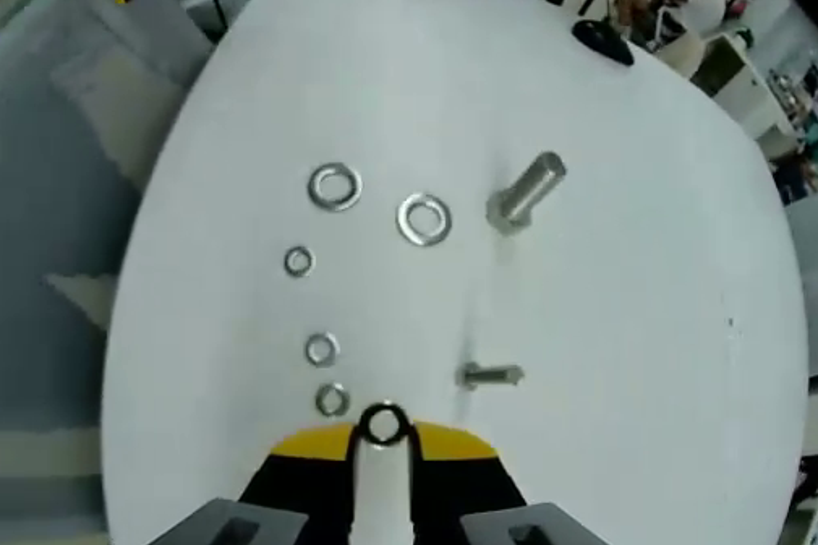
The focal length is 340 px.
If image x increased to the left instead, would the x of the black mouse minus the x of the small washer @ (326, 201) be positive or negative?
negative
Is `depth(the black mouse) - depth(the small bolt @ (475, 375))` negative or positive?
positive
If the small washer @ (326, 201) and the small bolt @ (475, 375) were swept rightward together in the camera's view, which of the small bolt @ (475, 375) or the small washer @ (326, 201) would be at the back, liable to be bumped from behind?
the small washer
Viewing this photo on a small screen that starts at the top and scrolls down, which of the small bolt @ (475, 375) or the small washer @ (326, 201) comes into view first?
the small washer
Would the black mouse need a longer hook than the small bolt @ (475, 375) to pull it in to the camera?
yes
Suppose the black mouse moved straight down the image without any sideways drift. Would it end up in the left half of the frame?
no
